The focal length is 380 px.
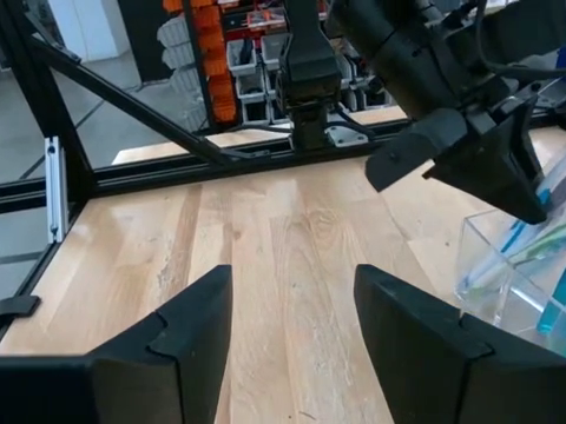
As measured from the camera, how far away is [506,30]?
0.735 feet

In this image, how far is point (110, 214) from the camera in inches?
20.65

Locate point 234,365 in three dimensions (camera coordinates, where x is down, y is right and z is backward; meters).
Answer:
(0.124, -0.040, -0.305)

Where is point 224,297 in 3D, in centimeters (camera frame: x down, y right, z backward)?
(1.9, -1.3, -8.6)

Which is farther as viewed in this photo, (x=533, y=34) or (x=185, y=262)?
(x=185, y=262)

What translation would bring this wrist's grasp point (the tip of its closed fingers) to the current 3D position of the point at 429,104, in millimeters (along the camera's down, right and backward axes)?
(-88, 91, -142)

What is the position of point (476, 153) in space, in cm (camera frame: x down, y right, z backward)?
(-3.7, 12.2, -24.9)

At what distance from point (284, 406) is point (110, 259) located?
0.277 meters

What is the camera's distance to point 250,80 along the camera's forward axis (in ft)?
6.898

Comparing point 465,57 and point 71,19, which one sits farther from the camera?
point 71,19

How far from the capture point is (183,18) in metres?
2.241

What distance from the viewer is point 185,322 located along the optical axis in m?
0.068

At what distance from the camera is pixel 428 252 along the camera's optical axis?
0.394 meters

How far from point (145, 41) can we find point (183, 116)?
1316mm

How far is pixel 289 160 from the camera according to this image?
576 millimetres

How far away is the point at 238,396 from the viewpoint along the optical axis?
282 millimetres

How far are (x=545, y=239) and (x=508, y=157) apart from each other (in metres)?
0.059

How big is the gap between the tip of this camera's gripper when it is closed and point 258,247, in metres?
0.321

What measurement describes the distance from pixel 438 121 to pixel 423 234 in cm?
22.8

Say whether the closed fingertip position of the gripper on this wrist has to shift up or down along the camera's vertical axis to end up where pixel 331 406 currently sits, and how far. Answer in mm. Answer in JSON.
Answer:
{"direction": "down", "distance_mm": 119}

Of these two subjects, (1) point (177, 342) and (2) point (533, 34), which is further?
(2) point (533, 34)

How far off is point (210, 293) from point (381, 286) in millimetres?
39

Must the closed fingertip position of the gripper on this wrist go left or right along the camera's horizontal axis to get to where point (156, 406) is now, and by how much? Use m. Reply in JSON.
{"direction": "left", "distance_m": 0.019}

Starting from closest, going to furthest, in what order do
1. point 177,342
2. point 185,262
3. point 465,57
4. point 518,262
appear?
point 177,342 < point 465,57 < point 518,262 < point 185,262

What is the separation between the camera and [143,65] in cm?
366.5

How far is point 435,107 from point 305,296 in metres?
0.199

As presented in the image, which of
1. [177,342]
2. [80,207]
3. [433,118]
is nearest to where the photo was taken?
[177,342]
